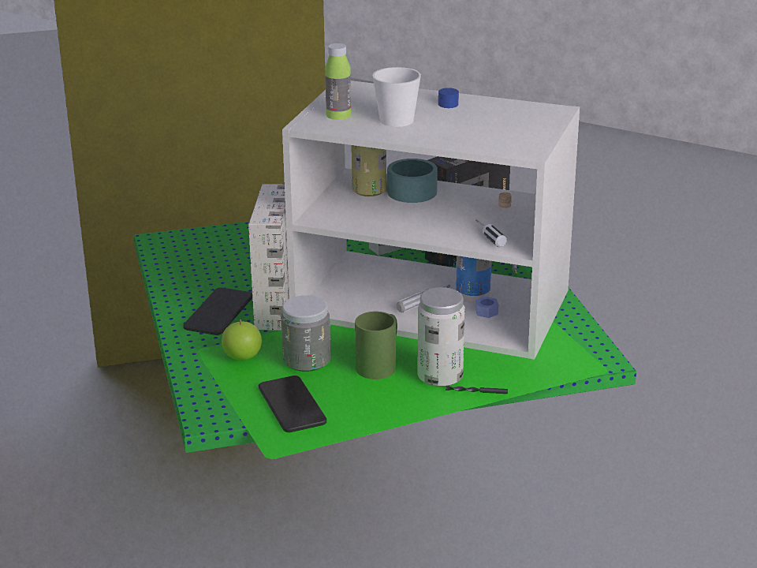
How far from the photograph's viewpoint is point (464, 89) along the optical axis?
5.718m

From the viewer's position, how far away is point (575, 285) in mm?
4327

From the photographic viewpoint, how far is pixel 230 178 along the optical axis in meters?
3.759

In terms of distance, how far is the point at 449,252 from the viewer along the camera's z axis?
7.878 feet

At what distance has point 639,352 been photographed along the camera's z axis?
3974 mm

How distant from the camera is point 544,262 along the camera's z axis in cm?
239.2

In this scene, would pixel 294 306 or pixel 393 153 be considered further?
pixel 393 153

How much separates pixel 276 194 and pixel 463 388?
50.7cm

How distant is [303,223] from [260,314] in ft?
0.597

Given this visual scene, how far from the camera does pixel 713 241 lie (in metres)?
4.587

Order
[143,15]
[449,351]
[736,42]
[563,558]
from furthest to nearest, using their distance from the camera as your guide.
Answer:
[736,42] → [143,15] → [563,558] → [449,351]

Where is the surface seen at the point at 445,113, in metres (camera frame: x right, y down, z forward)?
(0.117, -0.296, 2.461)

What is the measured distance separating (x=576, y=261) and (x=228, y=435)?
239.4 cm

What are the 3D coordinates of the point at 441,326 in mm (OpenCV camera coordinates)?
(102, 70, 2303)

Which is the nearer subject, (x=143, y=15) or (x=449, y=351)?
(x=449, y=351)

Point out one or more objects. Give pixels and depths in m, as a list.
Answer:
- phone (218, 311): 2.582 m
- nut (486, 307): 2.538 m

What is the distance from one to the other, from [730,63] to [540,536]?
8.138 feet

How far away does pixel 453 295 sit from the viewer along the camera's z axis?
232.4 centimetres
